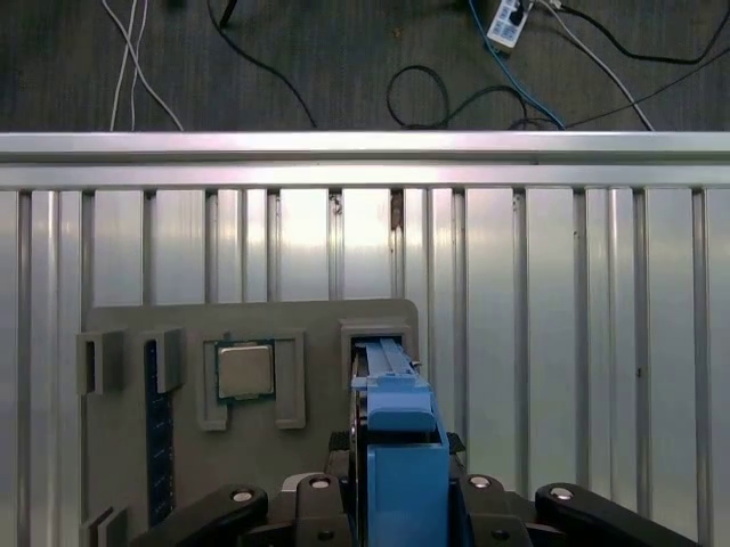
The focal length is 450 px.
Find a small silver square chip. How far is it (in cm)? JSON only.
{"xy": [244, 370], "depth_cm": 27.3}
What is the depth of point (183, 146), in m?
0.292
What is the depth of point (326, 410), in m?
0.281
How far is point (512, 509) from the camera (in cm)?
11.0
